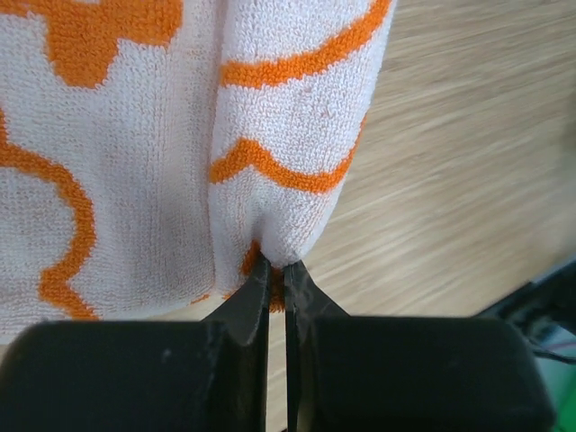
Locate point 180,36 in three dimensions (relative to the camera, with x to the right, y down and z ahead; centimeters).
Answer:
(-3.2, -5.4, 10.3)

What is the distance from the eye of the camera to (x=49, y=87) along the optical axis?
97mm

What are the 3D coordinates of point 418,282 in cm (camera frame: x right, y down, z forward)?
(9.2, 4.5, 24.9)

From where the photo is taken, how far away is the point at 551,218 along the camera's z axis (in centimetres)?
30.1

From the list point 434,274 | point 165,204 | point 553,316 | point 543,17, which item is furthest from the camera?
point 553,316

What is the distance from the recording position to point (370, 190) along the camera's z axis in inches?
7.25

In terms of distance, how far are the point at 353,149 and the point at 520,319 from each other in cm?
33.4

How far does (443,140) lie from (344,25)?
11.3 cm

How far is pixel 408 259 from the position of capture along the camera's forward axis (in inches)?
9.05

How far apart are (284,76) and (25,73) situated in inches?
2.78

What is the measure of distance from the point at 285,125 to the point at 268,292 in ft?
0.17

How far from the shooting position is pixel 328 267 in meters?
0.20

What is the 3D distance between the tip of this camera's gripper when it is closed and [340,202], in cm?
4.9

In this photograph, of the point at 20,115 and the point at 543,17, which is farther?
the point at 543,17

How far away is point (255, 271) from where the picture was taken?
117 millimetres

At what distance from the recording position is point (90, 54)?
0.318 feet

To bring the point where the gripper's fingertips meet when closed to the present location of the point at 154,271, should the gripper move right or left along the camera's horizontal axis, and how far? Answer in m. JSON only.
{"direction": "left", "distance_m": 0.049}

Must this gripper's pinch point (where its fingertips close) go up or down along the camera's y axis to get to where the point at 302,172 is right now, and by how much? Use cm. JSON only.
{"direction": "up", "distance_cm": 3.3}

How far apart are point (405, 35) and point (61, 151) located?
0.457 feet

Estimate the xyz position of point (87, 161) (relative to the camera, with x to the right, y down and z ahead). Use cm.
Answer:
(-6.3, -1.8, 11.0)

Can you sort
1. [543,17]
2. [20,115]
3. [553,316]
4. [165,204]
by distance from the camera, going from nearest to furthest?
[20,115], [165,204], [543,17], [553,316]

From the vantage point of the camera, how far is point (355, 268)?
0.21 meters

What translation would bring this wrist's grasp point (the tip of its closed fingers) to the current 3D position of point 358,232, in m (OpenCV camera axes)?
(0.042, -0.010, 0.046)

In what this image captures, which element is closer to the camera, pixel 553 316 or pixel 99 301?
pixel 99 301

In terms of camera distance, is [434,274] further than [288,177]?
Yes

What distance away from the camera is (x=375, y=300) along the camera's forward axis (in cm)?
23.4
